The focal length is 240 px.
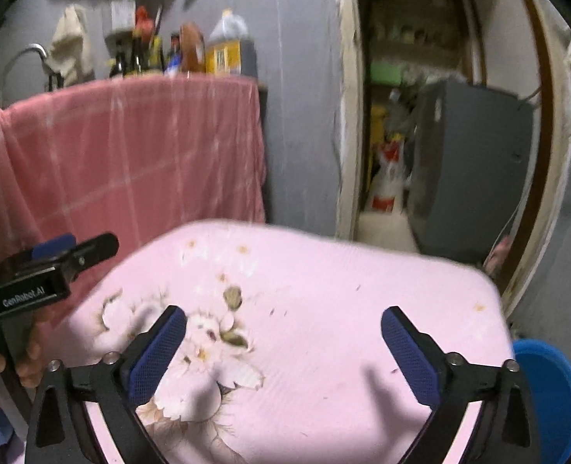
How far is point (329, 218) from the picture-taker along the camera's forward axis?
718mm

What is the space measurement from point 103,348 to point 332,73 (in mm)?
692

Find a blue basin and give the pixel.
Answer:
(551, 399)

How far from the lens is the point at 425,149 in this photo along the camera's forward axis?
1.022 metres

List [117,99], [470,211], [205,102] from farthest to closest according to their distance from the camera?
[470,211]
[205,102]
[117,99]

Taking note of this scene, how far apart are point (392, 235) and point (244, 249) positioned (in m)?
1.178

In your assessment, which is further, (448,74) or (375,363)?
(448,74)

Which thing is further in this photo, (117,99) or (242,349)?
(117,99)

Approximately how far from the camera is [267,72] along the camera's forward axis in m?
0.558

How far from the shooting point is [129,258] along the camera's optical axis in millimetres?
277

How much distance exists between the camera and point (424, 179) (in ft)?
3.400

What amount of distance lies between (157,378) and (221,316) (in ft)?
0.429

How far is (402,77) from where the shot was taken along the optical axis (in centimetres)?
125.7

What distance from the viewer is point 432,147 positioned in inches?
35.52

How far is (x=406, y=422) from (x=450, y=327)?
0.099 metres

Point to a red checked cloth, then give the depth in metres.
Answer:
[135,155], 0.274 metres

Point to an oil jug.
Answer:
[227, 43]

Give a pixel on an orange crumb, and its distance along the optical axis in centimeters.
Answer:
(480, 307), 17.1 centimeters

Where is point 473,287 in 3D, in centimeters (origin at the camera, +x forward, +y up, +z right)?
(19.9, -6.0, 21.0)

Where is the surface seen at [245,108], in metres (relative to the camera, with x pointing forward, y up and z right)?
(0.500, 0.289, -0.091)

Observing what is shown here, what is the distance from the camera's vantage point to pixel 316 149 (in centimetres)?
62.9
